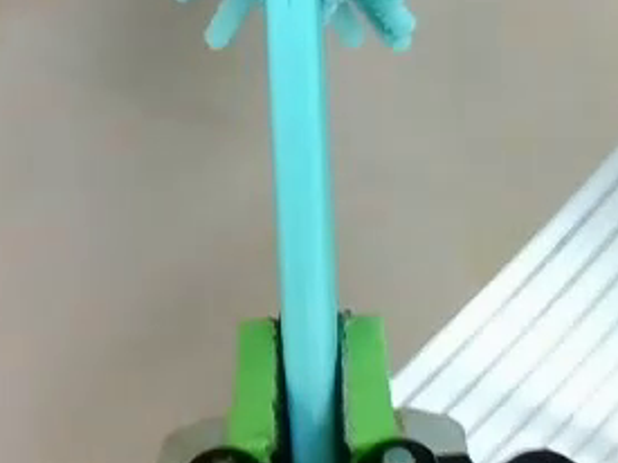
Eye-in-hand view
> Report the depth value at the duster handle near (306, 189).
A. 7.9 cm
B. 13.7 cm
B.
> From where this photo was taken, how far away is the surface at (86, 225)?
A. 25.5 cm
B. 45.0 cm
B.
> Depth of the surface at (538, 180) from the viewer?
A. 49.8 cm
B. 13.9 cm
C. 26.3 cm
A.
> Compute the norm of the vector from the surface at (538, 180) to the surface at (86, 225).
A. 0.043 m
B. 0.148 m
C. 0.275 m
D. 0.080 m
C.
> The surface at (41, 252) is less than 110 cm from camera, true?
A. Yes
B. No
A.
